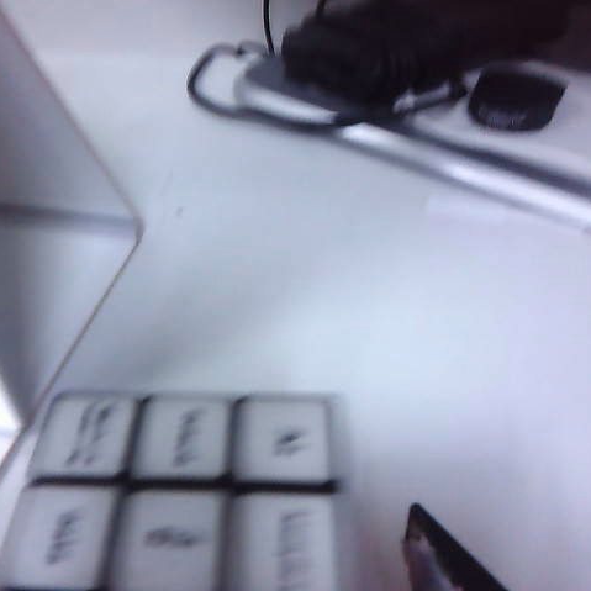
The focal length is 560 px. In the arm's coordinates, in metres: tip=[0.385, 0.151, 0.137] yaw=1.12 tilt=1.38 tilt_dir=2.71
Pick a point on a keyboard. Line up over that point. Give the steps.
Keyboard: at (167, 491)
Going straight down, the gripper lands at: (186, 511)
Offset right in the image: about -0.003 m
Offset up in the image: about 0.002 m
Image right, in the arm's axes = (cos(yaw), sin(yaw)) = (cos(1.12), sin(1.12)) = (0.436, 0.900)
Image up, in the arm's axes = (-sin(yaw), cos(yaw)) = (-0.900, 0.436)
Move = offset right * image right + offset up * image up = -0.003 * (0.436, 0.900) + 0.002 * (-0.900, 0.436) = (-0.003, -0.002) m
Target = tip + move = (0.385, 0.151) + (-0.003, -0.002) = (0.382, 0.149) m
Distance to move = sqrt((-0.003)^2 + (-0.002)^2) = 0.004 m
Lined up already (within 0.02 m)? 0.004 < 0.02, so yes
